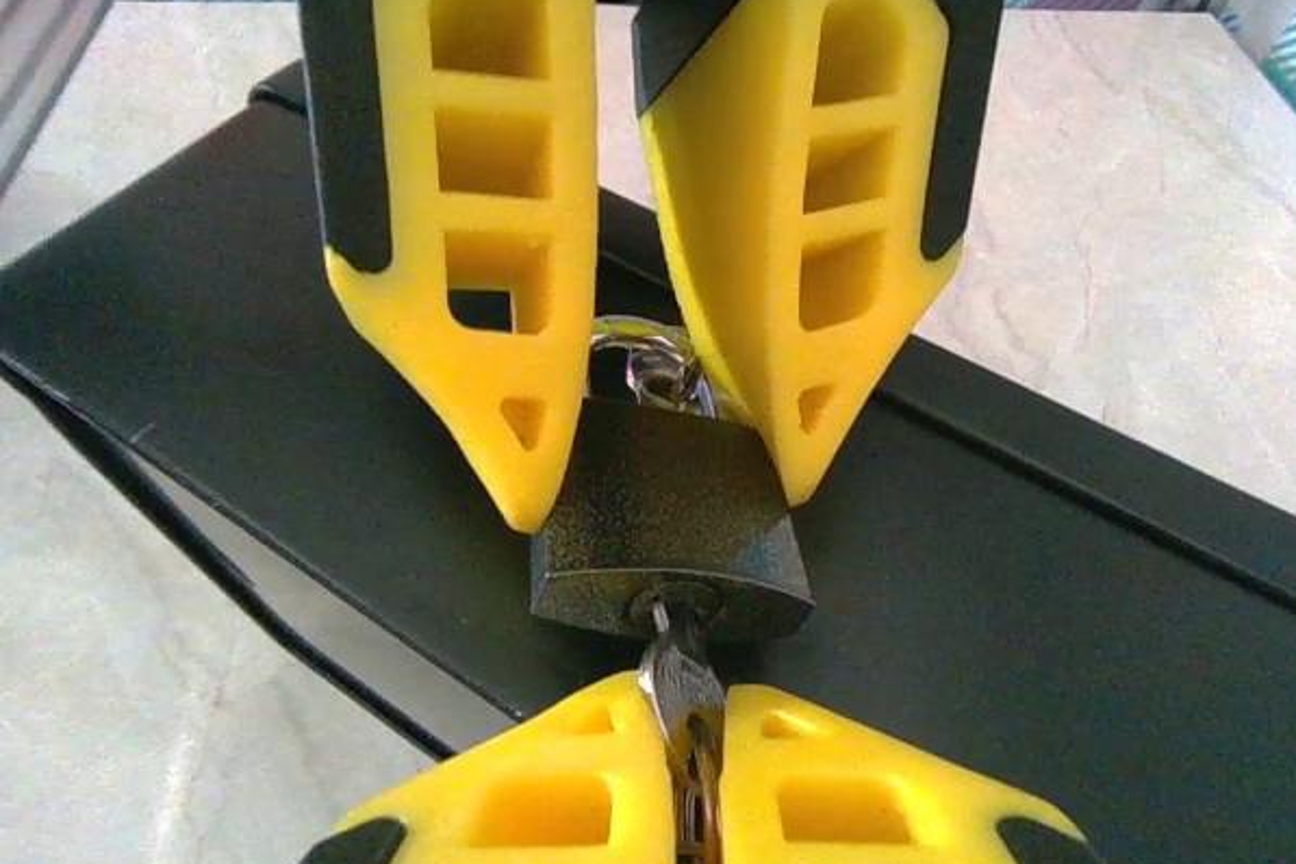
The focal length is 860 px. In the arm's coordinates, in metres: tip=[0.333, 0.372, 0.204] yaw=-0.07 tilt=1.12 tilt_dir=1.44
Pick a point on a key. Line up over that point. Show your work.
Key: pixel (676, 669)
Where the gripper would land: below the picture
Gap right in the picture ≈ -0.003 m
Gap up in the picture ≈ 0.003 m
Picture right, in the arm's axes = (cos(yaw), sin(yaw)) = (cos(-0.07), sin(-0.07)) = (0.998, -0.070)
Picture up, in the arm's axes = (-sin(yaw), cos(yaw)) = (0.070, 0.998)
Move = gap right * picture right + gap up * picture up = -0.003 * (0.998, -0.070) + 0.003 * (0.070, 0.998) = (-0.003, 0.003) m
Goal = tip + move = (0.333, 0.372) + (-0.003, 0.003) = (0.330, 0.375) m
Length of the move = sqrt((-0.003)^2 + 0.003^2) = 0.004 m
Lined up before the move (within 0.02 m)? 0.004 < 0.02, so yes
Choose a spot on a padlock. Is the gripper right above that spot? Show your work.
Padlock: pixel (669, 539)
Where the gripper would land: below the picture
Gap right in the picture ≈ -0.004 m
Gap up in the picture ≈ 0.016 m
Picture right, in the arm's axes = (cos(yaw), sin(yaw)) = (cos(-0.07), sin(-0.07)) = (0.998, -0.070)
Picture up, in the arm's axes = (-sin(yaw), cos(yaw)) = (0.070, 0.998)
Move = gap right * picture right + gap up * picture up = -0.004 * (0.998, -0.070) + 0.016 * (0.070, 0.998) = (-0.003, 0.016) m
Goal = tip + move = (0.333, 0.372) + (-0.003, 0.016) = (0.330, 0.388) m
Length of the move = sqrt((-0.003)^2 + 0.016^2) = 0.016 m
Lined up (within 0.02 m)? 0.016 < 0.02, so yes
